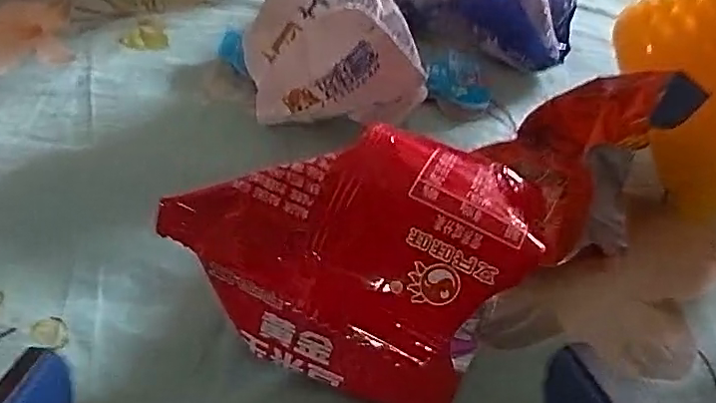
**Question:** Is the sign of range_to(the blue wrapper at (507, 2)) minus range_to(the snack wrapper at (351, 268)) positive or negative?
**Answer:** Positive

**Question:** With a horizontal ruler's zero at the left edge of the photo, which has the smaller reading, the snack wrapper at (351, 268) or the blue wrapper at (507, 2)?
**Answer:** The snack wrapper

**Question:** Suppose the blue wrapper at (507, 2) stays put and the snack wrapper at (351, 268) is blown away from it. Would the snack wrapper at (351, 268) drift to the right in the photo?
**Answer:** No

